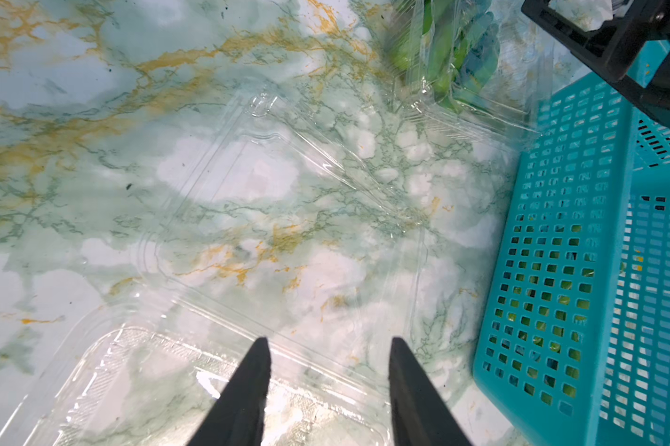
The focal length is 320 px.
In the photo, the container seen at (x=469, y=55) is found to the right of the gripper.
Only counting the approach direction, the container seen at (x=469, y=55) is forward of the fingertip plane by 21.6 centimetres.
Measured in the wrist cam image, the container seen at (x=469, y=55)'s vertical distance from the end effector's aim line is 5.3 centimetres up.
